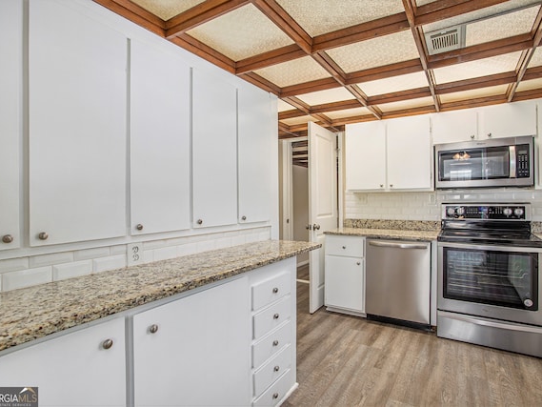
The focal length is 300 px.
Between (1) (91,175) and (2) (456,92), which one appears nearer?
(1) (91,175)

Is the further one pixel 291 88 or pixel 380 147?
pixel 380 147

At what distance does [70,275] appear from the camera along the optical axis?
1.38 meters

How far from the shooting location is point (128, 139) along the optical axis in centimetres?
156

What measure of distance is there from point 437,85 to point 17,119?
295 cm

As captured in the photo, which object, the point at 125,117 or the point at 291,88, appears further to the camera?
the point at 291,88

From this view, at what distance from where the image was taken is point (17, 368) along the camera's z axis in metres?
0.85

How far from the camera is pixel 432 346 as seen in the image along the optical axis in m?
2.55

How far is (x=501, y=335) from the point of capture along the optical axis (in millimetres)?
2444

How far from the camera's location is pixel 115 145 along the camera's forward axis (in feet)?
4.94

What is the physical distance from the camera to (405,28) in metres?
1.66

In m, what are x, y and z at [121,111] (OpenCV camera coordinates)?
(-0.74, -0.46, 1.53)

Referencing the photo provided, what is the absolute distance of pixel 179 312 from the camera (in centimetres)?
127

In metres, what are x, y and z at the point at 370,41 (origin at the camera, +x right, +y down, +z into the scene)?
(0.64, -1.05, 1.92)

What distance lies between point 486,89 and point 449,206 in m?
1.18

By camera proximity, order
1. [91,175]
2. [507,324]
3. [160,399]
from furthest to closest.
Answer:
[507,324] > [91,175] > [160,399]

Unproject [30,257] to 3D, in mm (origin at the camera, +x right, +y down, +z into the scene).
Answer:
(-977, 221, 1263)

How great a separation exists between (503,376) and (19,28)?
3375mm

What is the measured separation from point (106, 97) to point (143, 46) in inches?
15.6

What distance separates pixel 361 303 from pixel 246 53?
2.63 m

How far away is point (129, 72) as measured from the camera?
5.16 feet

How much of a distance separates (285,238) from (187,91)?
349cm

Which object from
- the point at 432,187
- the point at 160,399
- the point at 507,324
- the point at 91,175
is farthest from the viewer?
the point at 432,187
